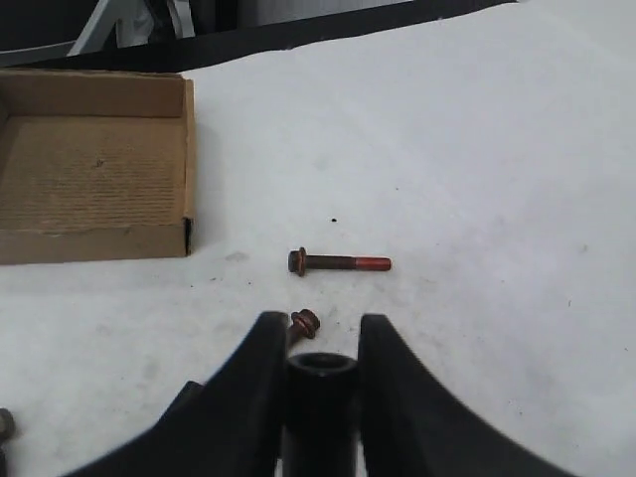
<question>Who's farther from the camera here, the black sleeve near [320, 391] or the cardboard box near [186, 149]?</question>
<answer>cardboard box</answer>
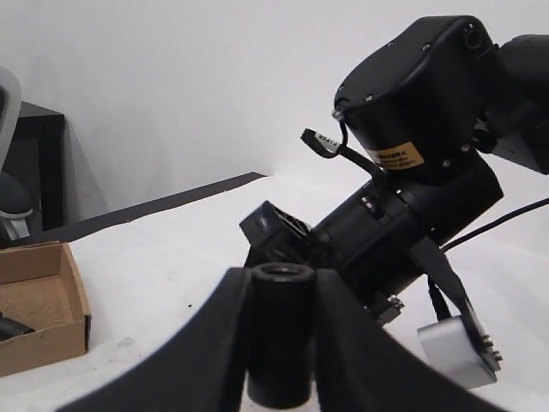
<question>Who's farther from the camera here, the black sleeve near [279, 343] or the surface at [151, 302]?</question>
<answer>surface at [151, 302]</answer>
